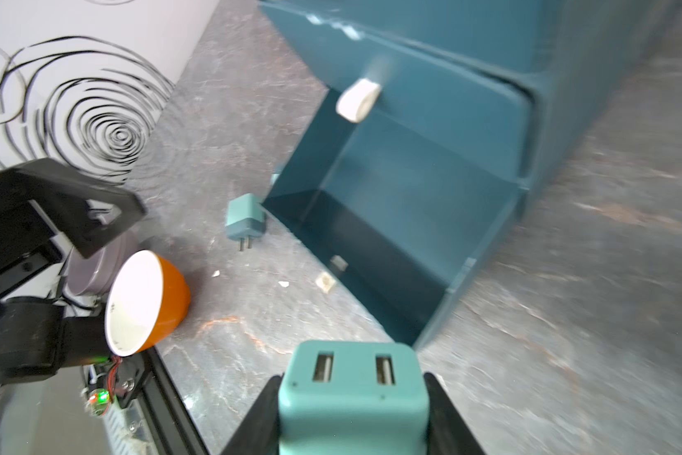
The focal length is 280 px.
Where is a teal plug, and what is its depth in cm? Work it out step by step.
Location: (354, 401)
Edge pixels: (278, 410), (428, 410)
Apparent size = 428 - 278 = 150 px
Physical size ≈ 4.0 cm
Depth = focal length * physical size / apparent size = 280 * 4.0 / 150 = 7.5 cm
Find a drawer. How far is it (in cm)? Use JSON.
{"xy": [464, 110], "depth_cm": 12.1}
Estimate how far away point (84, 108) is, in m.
0.523
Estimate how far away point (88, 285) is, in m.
0.388
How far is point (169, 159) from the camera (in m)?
0.495
